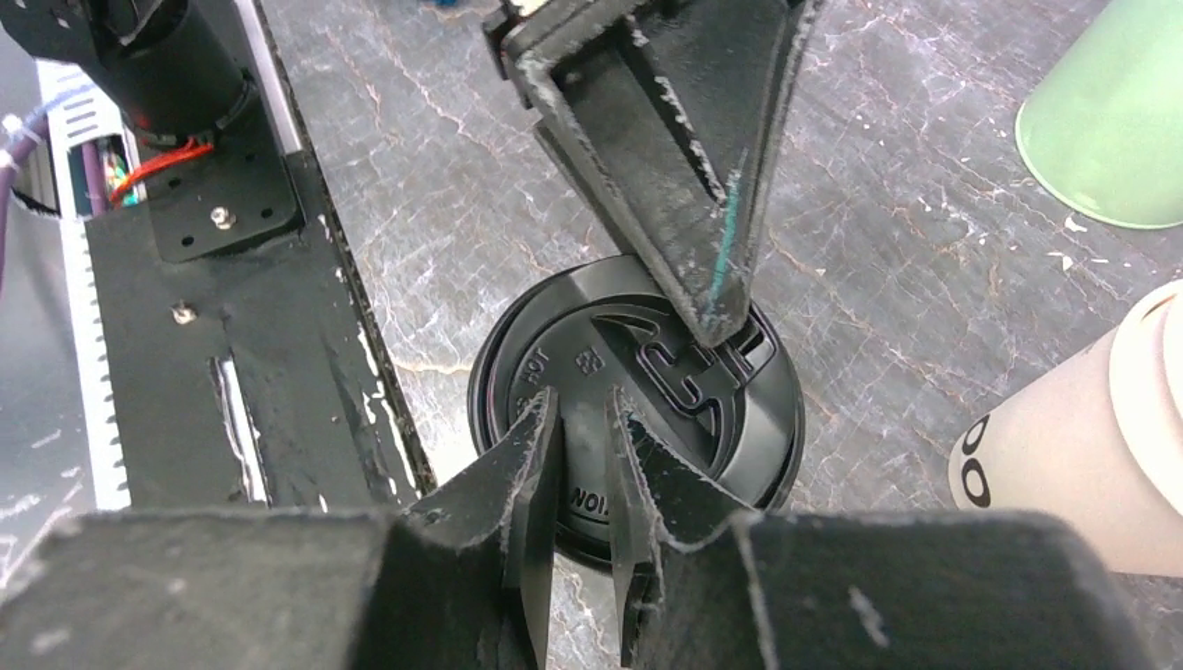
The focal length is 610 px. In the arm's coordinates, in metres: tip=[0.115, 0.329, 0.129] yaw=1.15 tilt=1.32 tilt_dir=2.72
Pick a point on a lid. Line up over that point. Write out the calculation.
Lid: pixel (589, 335)
Spot straight below the gripper: (582, 409)
Offset right in the picture: about 0.002 m
Offset up in the picture: about 0.021 m
Picture right, in the arm's axes = (cos(yaw), sin(yaw)) = (cos(1.15), sin(1.15)) = (0.408, 0.913)
Picture up, in the arm's axes = (-sin(yaw), cos(yaw)) = (-0.913, 0.408)
Move = offset right * picture right + offset up * picture up = 0.002 * (0.408, 0.913) + 0.021 * (-0.913, 0.408) = (-0.018, 0.010) m
New position = tip + move = (0.115, 0.329) + (-0.018, 0.010) = (0.097, 0.339) m
Distance to move = sqrt((-0.018)^2 + 0.010^2) = 0.021 m
Lined up already (within 0.02 m)? 0.021 >= 0.02, so no
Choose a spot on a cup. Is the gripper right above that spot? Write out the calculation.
Cup: pixel (1070, 454)
Spot straight below the gripper: (582, 409)
Offset right in the picture: about 0.151 m
Offset up in the picture: about -0.002 m
Picture right, in the arm's axes = (cos(yaw), sin(yaw)) = (cos(1.15), sin(1.15)) = (0.408, 0.913)
Picture up, in the arm's axes = (-sin(yaw), cos(yaw)) = (-0.913, 0.408)
Move = offset right * picture right + offset up * picture up = 0.151 * (0.408, 0.913) + (-0.002) * (-0.913, 0.408) = (0.063, 0.137) m
New position = tip + move = (0.115, 0.329) + (0.063, 0.137) = (0.178, 0.466) m
Distance to move = sqrt(0.063^2 + 0.137^2) = 0.151 m
Lined up (within 0.02 m)? 0.151 >= 0.02, so no
